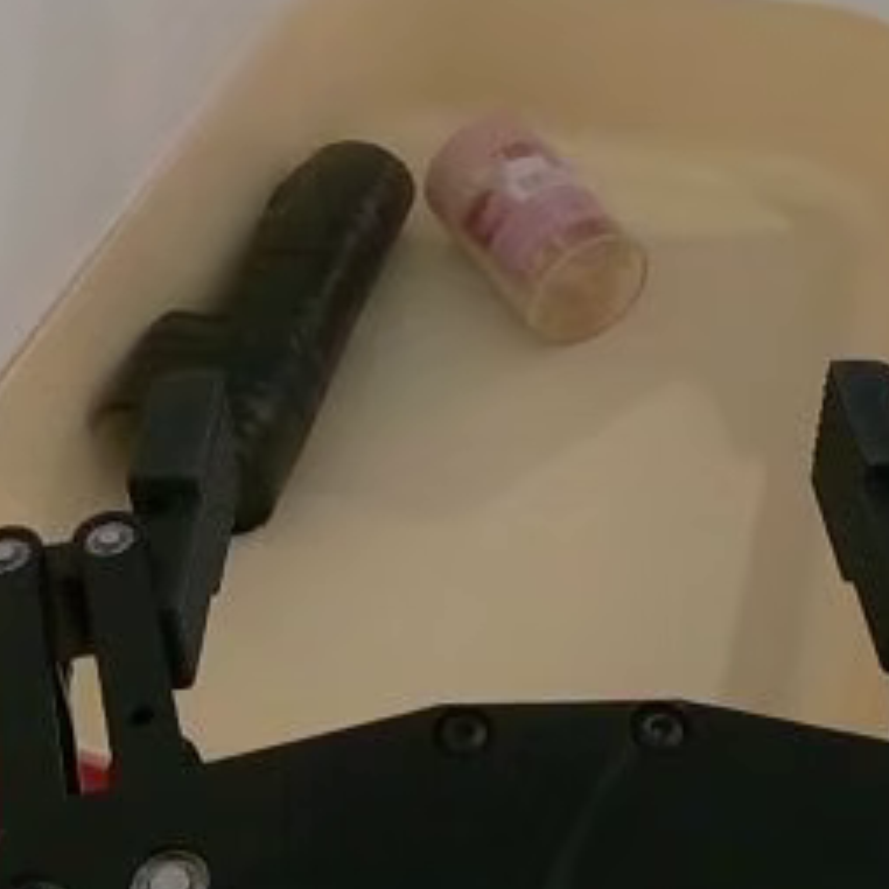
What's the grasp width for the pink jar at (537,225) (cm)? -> Close to 4.8cm.
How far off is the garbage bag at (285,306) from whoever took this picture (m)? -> About 0.439m.
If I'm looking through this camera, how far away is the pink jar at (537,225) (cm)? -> It's about 47.6cm away.
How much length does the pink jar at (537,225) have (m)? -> 0.090m or so.
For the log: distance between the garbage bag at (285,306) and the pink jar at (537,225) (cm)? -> Around 9.3cm.
